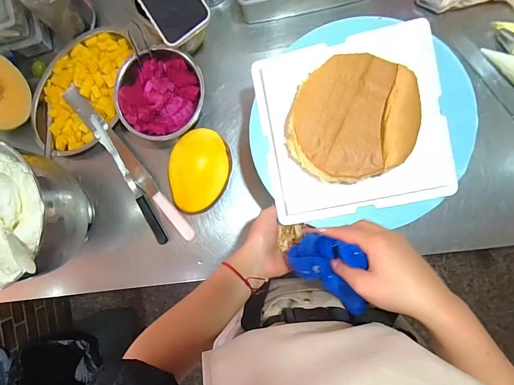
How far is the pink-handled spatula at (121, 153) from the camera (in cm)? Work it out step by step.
Edge pixels: (66, 89), (187, 240)
True size ≈ 36.5 cm
Size in pixels = sqrt((187 - 66)^2 + (240 - 89)^2) = 193 px
Focal length ≈ 330 px
Distance = focal length * true size / size in pixels = 330 * 36.5 / 193 = 62.4 cm
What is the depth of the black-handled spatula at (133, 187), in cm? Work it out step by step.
Edge pixels: (91, 114), (163, 245)
True size ≈ 28.5 cm
Size in pixels = sqrt((163 - 91)^2 + (245 - 114)^2) = 149 px
Distance = focal length * true size / size in pixels = 330 * 28.5 / 149 = 63.1 cm
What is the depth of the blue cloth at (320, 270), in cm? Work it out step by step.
Edge pixels: (288, 250), (367, 306)
True size ≈ 11.8 cm
Size in pixels = sqrt((367 - 288)^2 + (306 - 250)^2) = 97 px
Distance = focal length * true size / size in pixels = 330 * 11.8 / 97 = 40.1 cm
